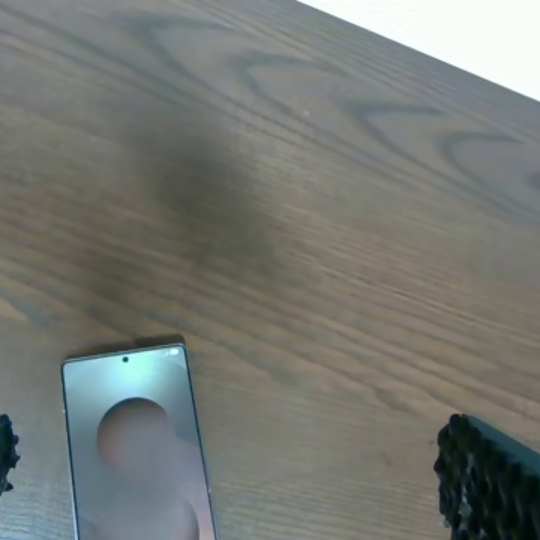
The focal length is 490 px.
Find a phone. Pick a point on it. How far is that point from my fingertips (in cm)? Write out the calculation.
Where the fingertips would meet: pixel (222, 442), depth: about 9.5 cm
Phone: pixel (138, 465), depth: about 28.2 cm
Forward = object depth - fingertip depth = 28.2 - 9.5 = 18.7 cm
Right of the fingertips: about -5.1 cm
Down from the fingertips: about 8.0 cm
Distance = sqrt(forward^2 + right^2 + down^2) = sqrt(18.7^2 + (-5.1)^2 + 8.0^2) = 21.0 cm
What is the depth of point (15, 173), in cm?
32.5
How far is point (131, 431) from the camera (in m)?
0.28
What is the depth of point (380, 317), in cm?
37.0
